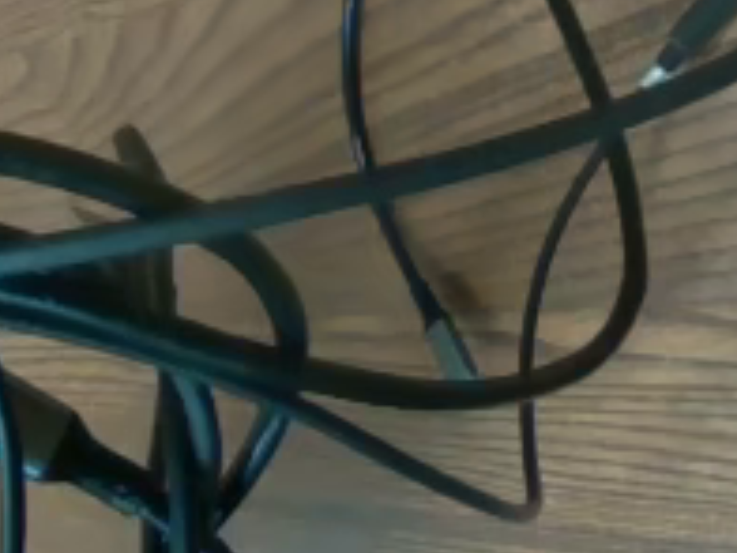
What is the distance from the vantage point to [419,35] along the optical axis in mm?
382

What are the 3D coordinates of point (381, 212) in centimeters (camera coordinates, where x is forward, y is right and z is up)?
(40.8, 0.5, 2.0)

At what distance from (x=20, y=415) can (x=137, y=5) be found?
1.064 feet

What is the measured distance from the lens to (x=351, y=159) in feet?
1.36

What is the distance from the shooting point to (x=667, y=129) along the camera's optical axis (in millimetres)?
335

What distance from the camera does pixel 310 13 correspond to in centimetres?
41.0

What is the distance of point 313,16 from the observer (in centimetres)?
40.9

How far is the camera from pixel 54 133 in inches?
20.65

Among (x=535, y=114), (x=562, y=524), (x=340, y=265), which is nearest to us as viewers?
(x=535, y=114)

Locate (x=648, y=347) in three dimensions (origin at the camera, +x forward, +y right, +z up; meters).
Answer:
(0.356, 0.082, -0.021)

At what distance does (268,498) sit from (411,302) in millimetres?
127

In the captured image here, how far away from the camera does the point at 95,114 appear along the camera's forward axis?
19.69 inches

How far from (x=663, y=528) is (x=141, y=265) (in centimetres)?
25.3

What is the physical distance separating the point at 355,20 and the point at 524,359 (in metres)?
0.12

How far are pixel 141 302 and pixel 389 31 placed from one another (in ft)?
0.81

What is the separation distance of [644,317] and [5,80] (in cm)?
31.2

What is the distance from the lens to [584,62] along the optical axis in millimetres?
345

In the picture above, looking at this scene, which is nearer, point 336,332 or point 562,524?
point 562,524

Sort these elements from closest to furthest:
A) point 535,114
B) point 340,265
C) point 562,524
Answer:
point 535,114
point 562,524
point 340,265

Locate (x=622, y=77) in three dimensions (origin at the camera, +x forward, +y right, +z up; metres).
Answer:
(0.340, 0.070, 0.054)

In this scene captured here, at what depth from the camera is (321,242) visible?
0.43 meters

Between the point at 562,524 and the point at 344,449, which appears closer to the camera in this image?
the point at 562,524
